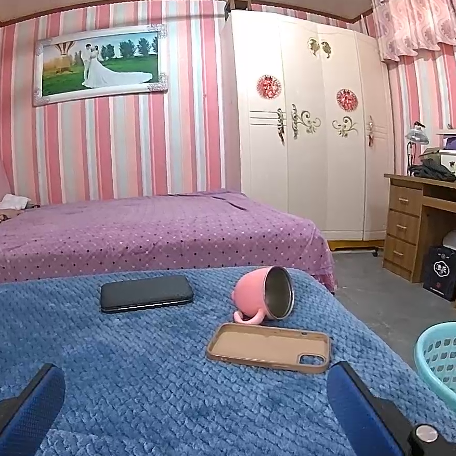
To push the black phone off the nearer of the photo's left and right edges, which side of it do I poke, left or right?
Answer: right
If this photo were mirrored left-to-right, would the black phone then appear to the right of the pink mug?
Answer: yes
